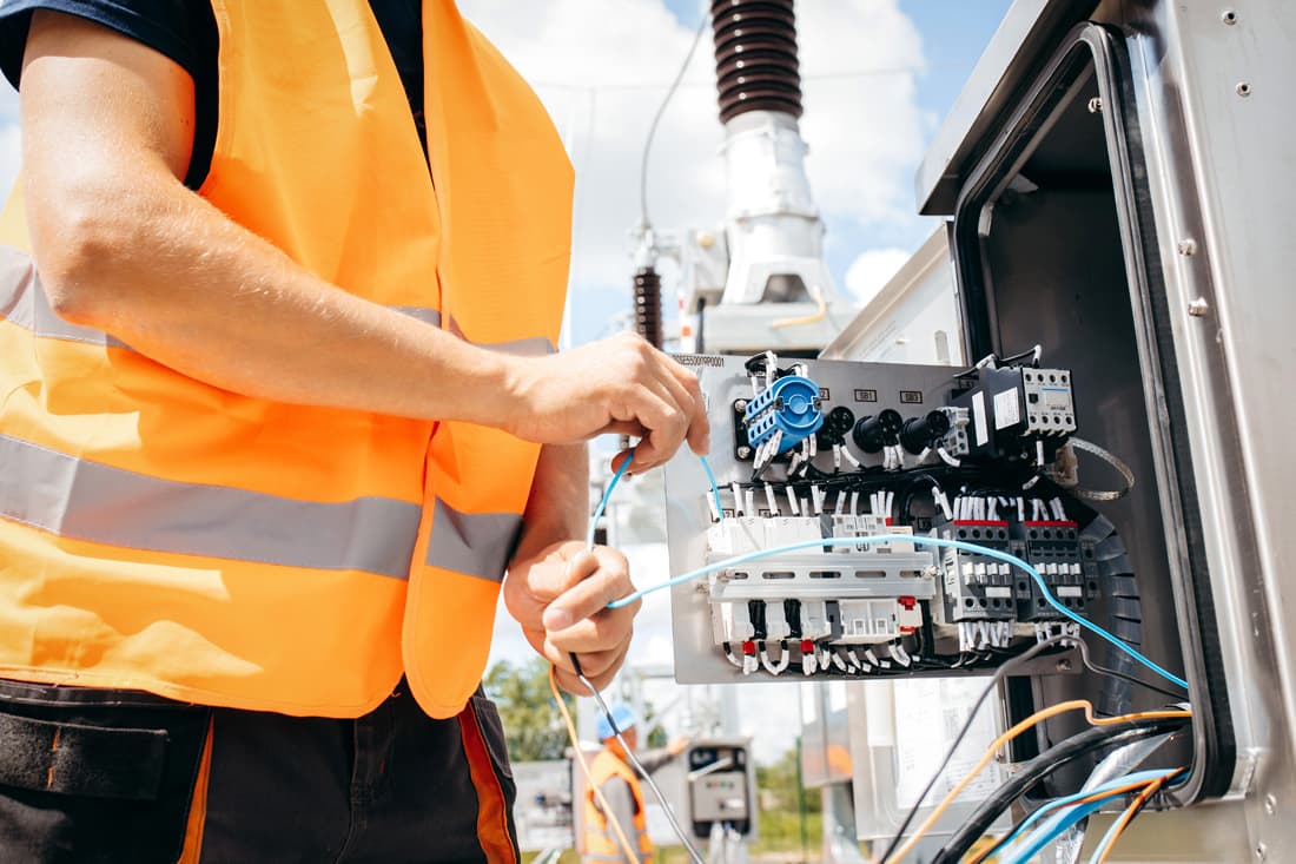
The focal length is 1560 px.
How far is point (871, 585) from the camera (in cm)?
130.5
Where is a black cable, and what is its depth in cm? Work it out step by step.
Location: (982, 700)
Edges: (880, 859), (1088, 648)
Size in pixels = √((1088 − 880)² + (859 − 648)²) = 296 px
Physical size ≈ 23.3 cm
Depth = focal length × physical size ÷ size in pixels = 1560 × 23.3 ÷ 296 = 122.8 cm
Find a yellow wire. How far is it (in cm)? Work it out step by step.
Location: (588, 772)
Edges: (549, 668), (630, 861)
Size in pixels = √((630 − 549)² + (861 − 668)²) = 209 px
Physical size ≈ 15.7 cm
Depth = focal length × physical size ÷ size in pixels = 1560 × 15.7 ÷ 209 = 117.2 cm
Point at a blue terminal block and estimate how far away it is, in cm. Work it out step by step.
Location: (785, 411)
Edges: (747, 436), (818, 390)
Size in pixels = √((818 − 747)² + (436 − 390)²) = 85 px
Physical size ≈ 7.2 cm
Depth = focal length × physical size ÷ size in pixels = 1560 × 7.2 ÷ 85 = 132.1 cm
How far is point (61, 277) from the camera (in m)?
0.910
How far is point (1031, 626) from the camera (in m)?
1.328
